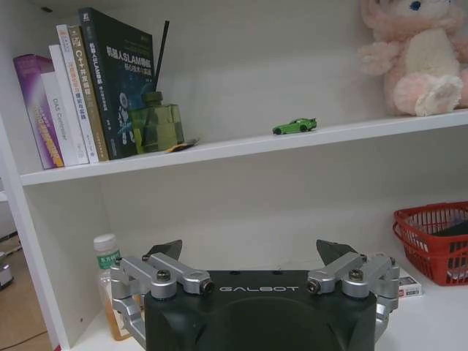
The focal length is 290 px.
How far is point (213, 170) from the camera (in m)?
0.714
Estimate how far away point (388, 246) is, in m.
0.730
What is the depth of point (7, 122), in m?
0.480
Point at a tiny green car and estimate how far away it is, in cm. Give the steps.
Position in the image: (294, 126)
Opposite edges: (272, 129), (316, 123)
Span in the image = √((316 - 272)² + (129 - 123)²) = 44 px
Real span ≈ 8.3 cm
Depth = focal length · real span / span in the image = 290 · 8.3 / 44 = 54.7 cm
